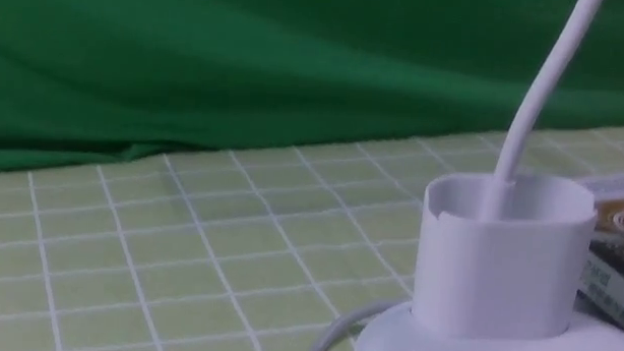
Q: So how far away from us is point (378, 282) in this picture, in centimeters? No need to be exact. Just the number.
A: 51
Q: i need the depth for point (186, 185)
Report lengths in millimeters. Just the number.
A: 608
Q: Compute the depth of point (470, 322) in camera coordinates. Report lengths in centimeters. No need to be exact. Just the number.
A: 40
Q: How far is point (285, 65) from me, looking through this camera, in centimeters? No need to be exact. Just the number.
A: 65
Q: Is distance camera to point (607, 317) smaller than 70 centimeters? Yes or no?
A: yes
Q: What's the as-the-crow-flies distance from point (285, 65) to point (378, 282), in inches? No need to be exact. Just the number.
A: 8
